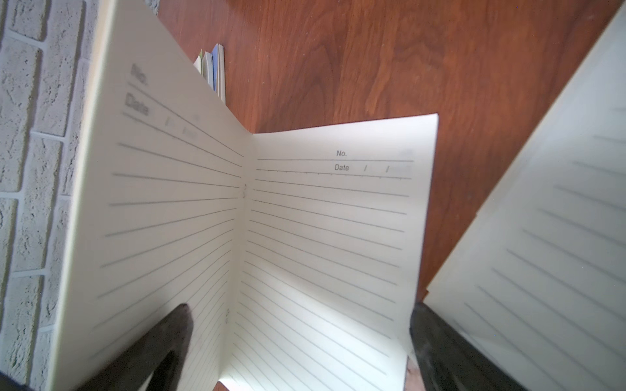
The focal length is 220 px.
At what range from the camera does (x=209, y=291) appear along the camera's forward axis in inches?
5.43

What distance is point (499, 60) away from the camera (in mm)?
88

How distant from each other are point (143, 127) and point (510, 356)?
0.140m

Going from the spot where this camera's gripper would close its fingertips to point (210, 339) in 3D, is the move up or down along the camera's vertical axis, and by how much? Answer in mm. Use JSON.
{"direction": "down", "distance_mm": 46}

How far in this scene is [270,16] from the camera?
19.2 cm

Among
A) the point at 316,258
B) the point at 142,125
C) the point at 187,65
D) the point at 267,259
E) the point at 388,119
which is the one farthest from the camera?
the point at 267,259

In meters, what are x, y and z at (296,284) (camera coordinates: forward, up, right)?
(0.144, -0.056, -0.004)

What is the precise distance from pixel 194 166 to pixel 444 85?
0.121m

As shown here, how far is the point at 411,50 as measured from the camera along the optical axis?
11.2cm

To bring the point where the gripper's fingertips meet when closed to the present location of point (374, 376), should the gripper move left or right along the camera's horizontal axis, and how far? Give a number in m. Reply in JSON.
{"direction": "right", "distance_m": 0.034}

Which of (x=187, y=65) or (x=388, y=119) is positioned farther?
(x=388, y=119)

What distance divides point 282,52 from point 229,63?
8.3 cm

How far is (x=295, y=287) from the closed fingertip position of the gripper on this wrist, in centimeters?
5.0

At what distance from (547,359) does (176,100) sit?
0.151 meters

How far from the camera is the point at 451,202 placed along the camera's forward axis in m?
0.093

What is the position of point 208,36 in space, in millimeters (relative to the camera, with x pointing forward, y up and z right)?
(273, 181, -117)

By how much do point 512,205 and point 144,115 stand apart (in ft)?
0.419

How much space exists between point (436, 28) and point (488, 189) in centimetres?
7.5

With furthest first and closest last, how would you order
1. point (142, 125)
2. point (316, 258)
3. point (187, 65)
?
1. point (316, 258)
2. point (187, 65)
3. point (142, 125)

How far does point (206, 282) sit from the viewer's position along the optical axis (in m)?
0.133

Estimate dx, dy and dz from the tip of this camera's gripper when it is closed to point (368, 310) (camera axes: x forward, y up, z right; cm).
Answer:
(1.6, -0.6, 3.3)

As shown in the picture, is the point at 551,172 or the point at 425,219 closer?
the point at 551,172

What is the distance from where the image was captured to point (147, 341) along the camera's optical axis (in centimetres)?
7.1

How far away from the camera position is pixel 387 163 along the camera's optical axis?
11.4 centimetres

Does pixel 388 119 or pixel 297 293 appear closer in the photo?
pixel 388 119

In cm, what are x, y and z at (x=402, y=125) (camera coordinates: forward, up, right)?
(11.1, 3.1, 5.0)

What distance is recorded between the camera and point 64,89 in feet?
1.441
